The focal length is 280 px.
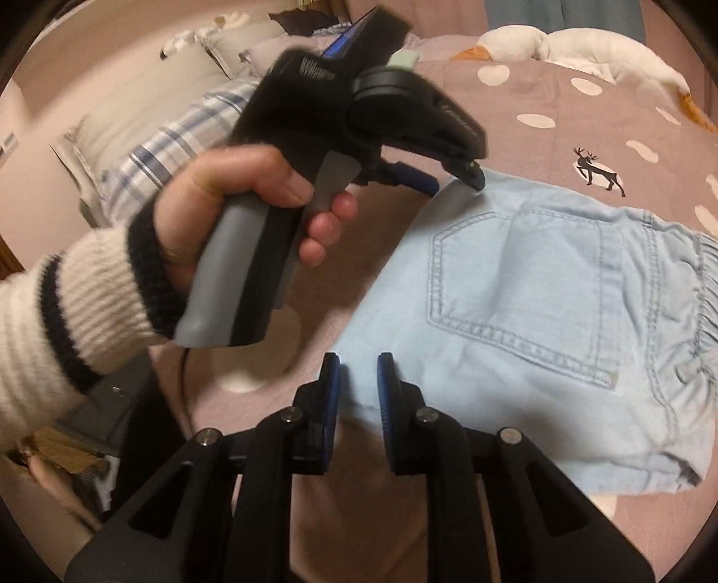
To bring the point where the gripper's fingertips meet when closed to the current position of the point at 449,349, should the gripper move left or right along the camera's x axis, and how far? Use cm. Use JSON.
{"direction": "right", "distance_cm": 3.9}

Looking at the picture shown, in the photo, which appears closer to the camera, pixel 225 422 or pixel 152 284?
pixel 152 284

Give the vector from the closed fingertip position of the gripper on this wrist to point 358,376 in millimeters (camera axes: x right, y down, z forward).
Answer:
(-2, 3, 0)

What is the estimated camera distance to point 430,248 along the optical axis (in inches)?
6.20

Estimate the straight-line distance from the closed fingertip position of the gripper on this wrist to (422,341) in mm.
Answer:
32

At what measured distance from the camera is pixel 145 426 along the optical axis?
0.139 meters

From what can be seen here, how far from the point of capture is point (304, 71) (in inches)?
2.91

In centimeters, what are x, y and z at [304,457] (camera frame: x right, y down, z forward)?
(-1.5, 4.5, 6.5)

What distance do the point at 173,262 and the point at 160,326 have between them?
27mm

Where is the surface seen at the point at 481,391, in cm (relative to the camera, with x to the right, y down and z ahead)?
(4.9, 4.0, 9.9)

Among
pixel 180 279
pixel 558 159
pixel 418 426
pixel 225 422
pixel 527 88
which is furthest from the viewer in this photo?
pixel 527 88

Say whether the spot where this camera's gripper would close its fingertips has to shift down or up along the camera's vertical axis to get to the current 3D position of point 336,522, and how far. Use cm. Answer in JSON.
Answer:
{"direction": "down", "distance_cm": 6.4}

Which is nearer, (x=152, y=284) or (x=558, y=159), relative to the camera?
(x=152, y=284)

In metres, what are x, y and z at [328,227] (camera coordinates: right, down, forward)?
(-0.014, -0.030, 0.122)

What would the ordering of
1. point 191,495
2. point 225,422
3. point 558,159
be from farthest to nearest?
1. point 558,159
2. point 225,422
3. point 191,495

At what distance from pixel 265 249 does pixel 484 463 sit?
0.109m

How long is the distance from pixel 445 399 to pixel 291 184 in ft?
0.348

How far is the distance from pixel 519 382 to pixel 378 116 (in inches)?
4.70

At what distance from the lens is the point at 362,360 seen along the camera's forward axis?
0.133 metres

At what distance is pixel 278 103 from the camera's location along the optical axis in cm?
7.7

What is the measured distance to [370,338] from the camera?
139mm

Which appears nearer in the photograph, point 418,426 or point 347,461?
point 418,426

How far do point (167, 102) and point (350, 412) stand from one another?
3.789ft

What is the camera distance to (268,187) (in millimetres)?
93

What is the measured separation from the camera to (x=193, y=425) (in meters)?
0.134

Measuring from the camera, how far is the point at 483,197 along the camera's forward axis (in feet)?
0.542

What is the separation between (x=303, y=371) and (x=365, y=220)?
0.412 ft
